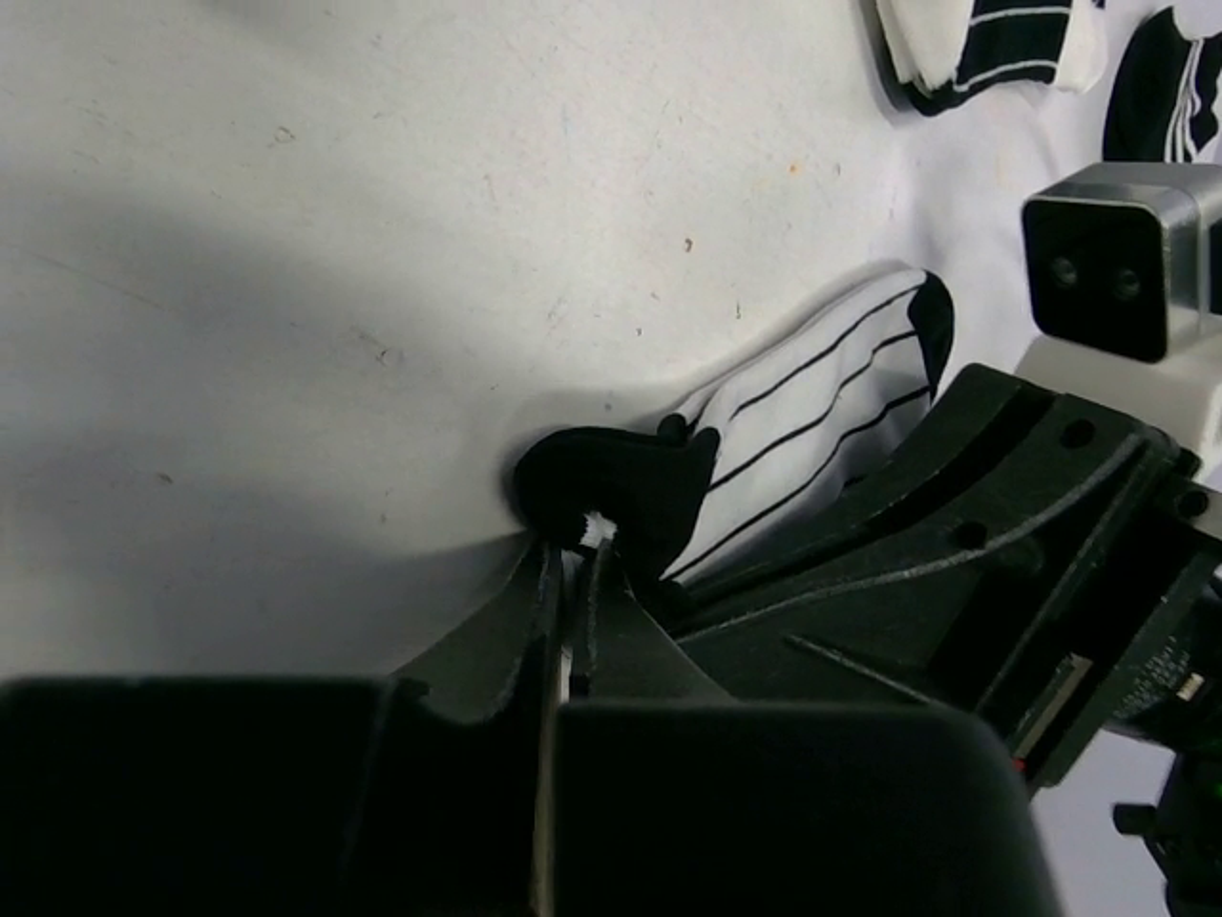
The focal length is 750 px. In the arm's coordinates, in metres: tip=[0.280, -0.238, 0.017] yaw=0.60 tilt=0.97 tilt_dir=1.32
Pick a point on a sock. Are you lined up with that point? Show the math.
Sock: pixel (1165, 96)
Spot straight below the gripper: (550, 540)
Gap right in the image: about 0.411 m
Gap up in the image: about 0.132 m
Image right, in the arm's axes = (cos(yaw), sin(yaw)) = (cos(0.60), sin(0.60)) = (0.825, 0.565)
Image up, in the arm's axes = (-sin(yaw), cos(yaw)) = (-0.565, 0.825)
Move = gap right * image right + gap up * image up = 0.411 * (0.825, 0.565) + 0.132 * (-0.565, 0.825) = (0.264, 0.341) m
Goal = tip + move = (0.280, -0.238) + (0.264, 0.341) = (0.544, 0.103) m
Distance to move = sqrt(0.264^2 + 0.341^2) = 0.431 m
Lined up (within 0.02 m)? 0.431 >= 0.02, so no
